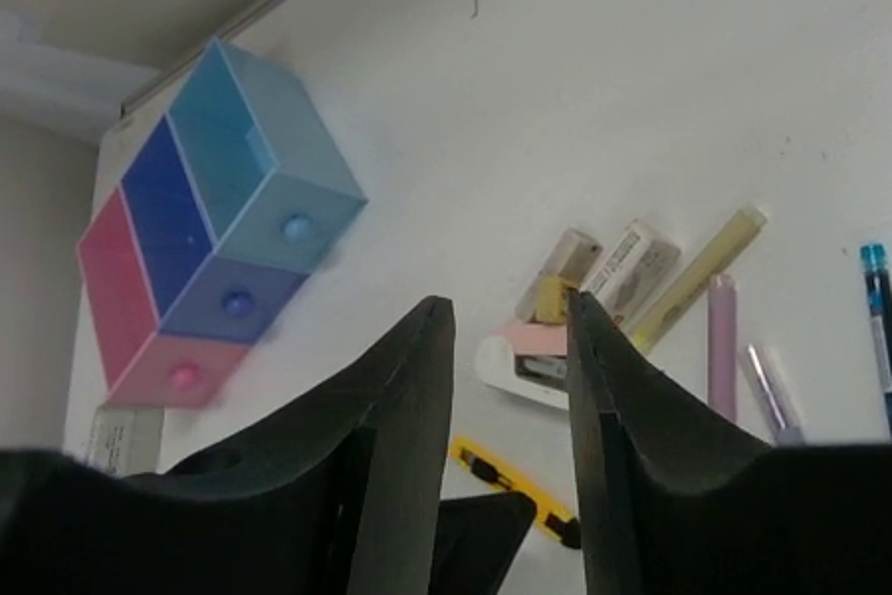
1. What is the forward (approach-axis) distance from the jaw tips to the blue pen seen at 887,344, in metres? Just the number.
0.073
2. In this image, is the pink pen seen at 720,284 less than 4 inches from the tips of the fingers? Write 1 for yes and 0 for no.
0
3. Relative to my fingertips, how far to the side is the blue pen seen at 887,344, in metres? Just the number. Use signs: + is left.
-0.142
